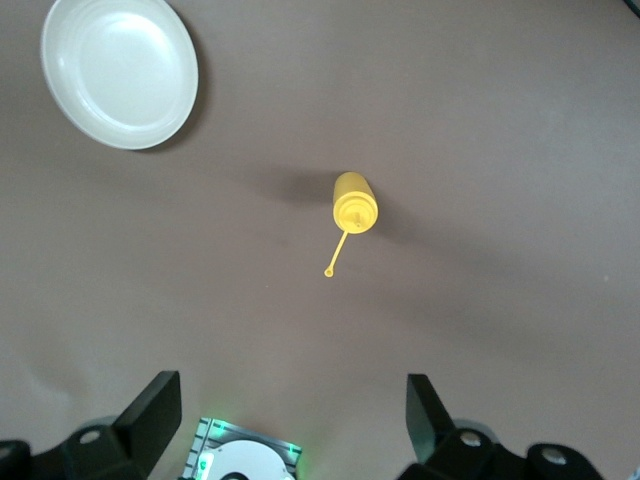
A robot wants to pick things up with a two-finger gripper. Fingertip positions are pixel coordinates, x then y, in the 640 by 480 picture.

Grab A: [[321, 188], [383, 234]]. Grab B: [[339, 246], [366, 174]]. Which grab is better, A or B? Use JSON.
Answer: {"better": "A", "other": "slips"}

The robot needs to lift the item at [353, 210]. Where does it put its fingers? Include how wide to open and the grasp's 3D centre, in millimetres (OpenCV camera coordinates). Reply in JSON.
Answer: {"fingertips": [[318, 189], [382, 235]], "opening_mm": 89, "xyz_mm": [32, -32, 431]}

